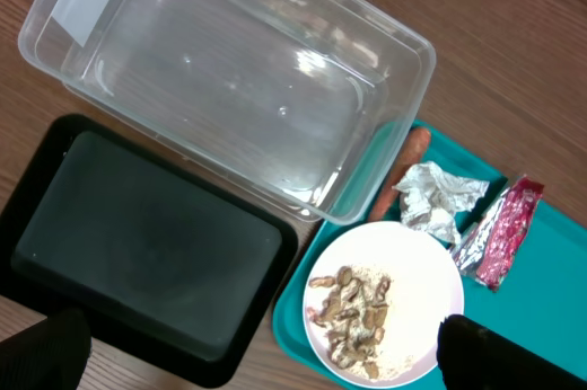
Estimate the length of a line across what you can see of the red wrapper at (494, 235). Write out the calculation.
Physical span ≈ 12.5 cm
Opposite edges: (471, 276), (527, 177)
Span in pixels = √((527 − 471)² + (276 − 177)²) = 114 px
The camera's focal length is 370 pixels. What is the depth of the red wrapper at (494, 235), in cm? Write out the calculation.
Distance = focal length × physical span / span in pixels = 370 × 12.5 / 114 = 40.6 cm
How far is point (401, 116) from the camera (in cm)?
33.9
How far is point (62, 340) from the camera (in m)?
0.08
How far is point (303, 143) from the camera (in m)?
0.41
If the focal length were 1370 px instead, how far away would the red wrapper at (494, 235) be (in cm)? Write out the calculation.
Distance = focal length × physical span / span in pixels = 1370 × 12.5 / 114 = 150.2 cm
